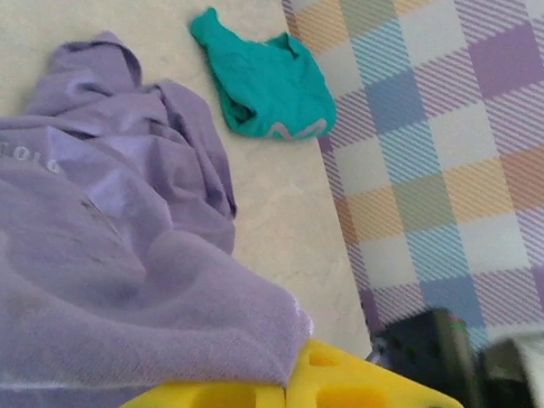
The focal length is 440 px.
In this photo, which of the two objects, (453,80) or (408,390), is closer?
(408,390)

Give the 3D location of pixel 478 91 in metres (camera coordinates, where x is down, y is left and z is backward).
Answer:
(-0.173, -0.317, -0.663)

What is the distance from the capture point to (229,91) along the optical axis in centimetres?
52.0

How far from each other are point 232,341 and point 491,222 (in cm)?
69.9

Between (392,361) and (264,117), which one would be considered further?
(264,117)

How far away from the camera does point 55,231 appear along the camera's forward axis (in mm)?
229

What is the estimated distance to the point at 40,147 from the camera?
11.32 inches

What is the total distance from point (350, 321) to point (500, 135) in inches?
14.38

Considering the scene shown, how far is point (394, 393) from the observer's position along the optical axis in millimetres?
67

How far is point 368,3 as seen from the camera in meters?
0.73

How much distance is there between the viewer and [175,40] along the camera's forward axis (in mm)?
499

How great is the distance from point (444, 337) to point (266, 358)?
0.12m

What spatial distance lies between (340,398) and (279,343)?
13 millimetres

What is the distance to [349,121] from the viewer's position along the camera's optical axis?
77.9 cm

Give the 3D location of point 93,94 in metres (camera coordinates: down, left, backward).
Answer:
(-0.087, 0.142, -0.350)

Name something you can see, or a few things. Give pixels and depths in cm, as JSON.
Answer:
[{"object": "t-shirt", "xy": [76, 250], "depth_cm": 22.9}]

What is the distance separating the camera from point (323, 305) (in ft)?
2.06

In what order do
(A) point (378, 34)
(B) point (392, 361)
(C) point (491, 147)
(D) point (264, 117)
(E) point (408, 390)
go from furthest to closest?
(A) point (378, 34), (C) point (491, 147), (D) point (264, 117), (B) point (392, 361), (E) point (408, 390)
